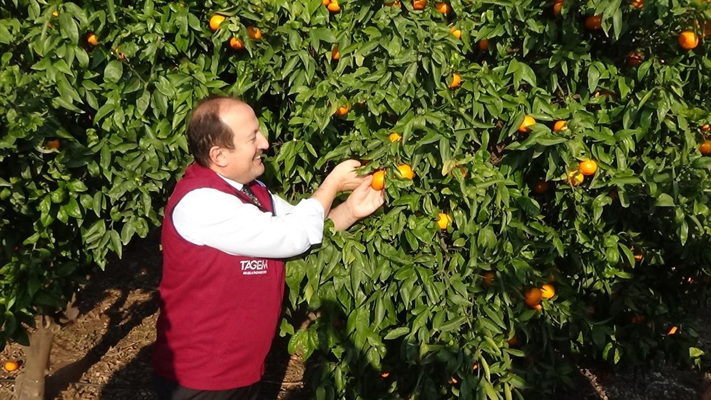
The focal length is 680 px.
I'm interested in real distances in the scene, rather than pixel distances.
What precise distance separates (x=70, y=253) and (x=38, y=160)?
441 mm

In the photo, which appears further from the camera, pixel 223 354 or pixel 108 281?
pixel 108 281

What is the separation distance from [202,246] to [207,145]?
322mm

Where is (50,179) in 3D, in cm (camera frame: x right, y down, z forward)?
(-104, -7, 231)

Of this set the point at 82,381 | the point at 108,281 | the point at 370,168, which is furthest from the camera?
the point at 108,281

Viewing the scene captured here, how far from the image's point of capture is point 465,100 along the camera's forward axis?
2.22 m

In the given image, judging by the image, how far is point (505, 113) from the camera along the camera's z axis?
87.1 inches

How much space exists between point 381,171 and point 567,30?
78cm

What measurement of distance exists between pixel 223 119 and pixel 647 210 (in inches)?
56.0

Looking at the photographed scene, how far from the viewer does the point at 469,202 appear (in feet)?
7.07

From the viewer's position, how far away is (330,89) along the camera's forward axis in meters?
2.20

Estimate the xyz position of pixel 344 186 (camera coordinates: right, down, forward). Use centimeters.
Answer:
(-4, -5, 229)

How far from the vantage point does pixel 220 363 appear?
2242 mm

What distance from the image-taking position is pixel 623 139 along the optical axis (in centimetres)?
218

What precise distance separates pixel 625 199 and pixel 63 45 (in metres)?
1.86

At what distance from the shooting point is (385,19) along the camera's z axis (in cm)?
215

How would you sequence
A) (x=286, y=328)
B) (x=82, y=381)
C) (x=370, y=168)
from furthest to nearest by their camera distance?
(x=82, y=381) → (x=286, y=328) → (x=370, y=168)

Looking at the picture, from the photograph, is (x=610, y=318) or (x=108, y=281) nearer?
(x=610, y=318)

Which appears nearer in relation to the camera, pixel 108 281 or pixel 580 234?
pixel 580 234

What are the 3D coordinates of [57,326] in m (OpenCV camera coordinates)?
(-1.67, 0.71, 3.80)

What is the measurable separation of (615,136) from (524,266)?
511 millimetres

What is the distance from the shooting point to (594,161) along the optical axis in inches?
84.4

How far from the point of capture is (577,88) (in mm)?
2385
